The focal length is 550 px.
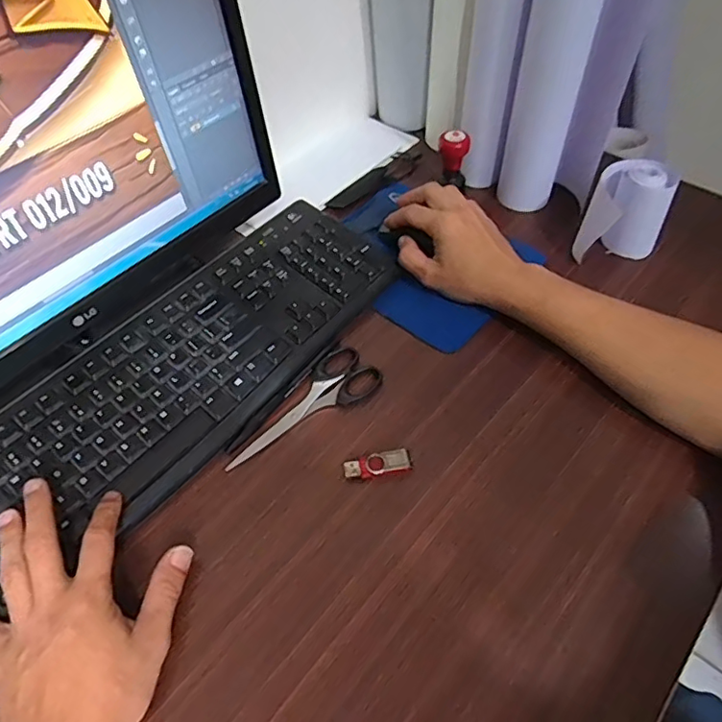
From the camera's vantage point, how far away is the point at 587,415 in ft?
1.531

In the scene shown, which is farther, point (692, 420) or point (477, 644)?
point (692, 420)

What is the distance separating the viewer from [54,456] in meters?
0.431

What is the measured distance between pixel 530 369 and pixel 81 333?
423 millimetres

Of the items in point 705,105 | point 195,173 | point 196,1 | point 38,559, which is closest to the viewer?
point 38,559

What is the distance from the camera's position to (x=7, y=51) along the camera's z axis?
0.325 meters

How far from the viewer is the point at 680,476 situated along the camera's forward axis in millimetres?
437

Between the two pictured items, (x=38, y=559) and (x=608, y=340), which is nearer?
(x=38, y=559)

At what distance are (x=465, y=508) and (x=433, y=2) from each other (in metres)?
0.542

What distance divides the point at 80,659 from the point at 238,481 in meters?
0.156

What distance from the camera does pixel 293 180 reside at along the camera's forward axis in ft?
2.675

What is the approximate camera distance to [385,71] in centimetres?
70.6

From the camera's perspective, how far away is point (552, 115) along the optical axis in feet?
1.957

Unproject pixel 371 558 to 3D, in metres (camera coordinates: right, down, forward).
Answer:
(0.007, 0.142, 0.396)

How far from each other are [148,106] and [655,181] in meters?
0.455

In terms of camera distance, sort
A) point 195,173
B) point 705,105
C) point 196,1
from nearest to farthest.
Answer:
1. point 196,1
2. point 195,173
3. point 705,105

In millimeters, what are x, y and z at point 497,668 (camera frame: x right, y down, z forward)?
(90, 201, 361)

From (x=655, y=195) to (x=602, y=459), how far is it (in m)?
0.271

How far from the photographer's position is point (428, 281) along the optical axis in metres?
0.543

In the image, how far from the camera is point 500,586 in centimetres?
39.1

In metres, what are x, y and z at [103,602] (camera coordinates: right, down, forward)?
(-0.164, 0.154, 0.350)

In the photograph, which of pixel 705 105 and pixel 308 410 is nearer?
pixel 308 410

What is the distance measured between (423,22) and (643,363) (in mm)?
460
